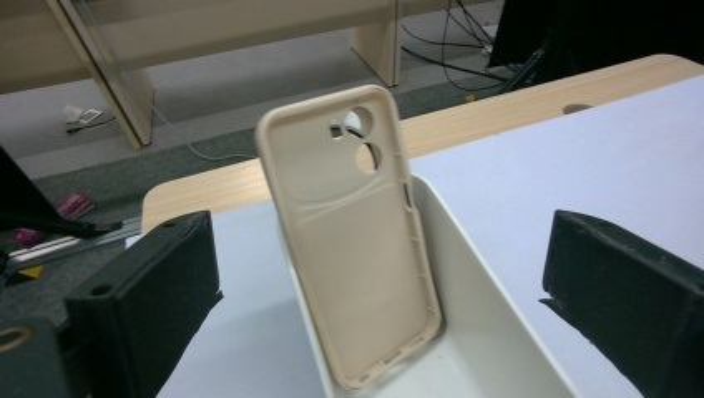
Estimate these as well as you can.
Is the spot at (221, 32) less than 200 centimetres away from where the picture was taken?
yes
What is the distance between the spot at (271, 29) and the spot at (20, 143), measured point to point (cm)?
131 centimetres
Give me the depth of the spot at (271, 29). (Unit: cm)
147 centimetres
Where along the depth axis is the spot at (165, 111), counting from the camera (cm)?
179 centimetres
Estimate how far from the lens the spot at (238, 216) is. (Unit: cm)
35 centimetres
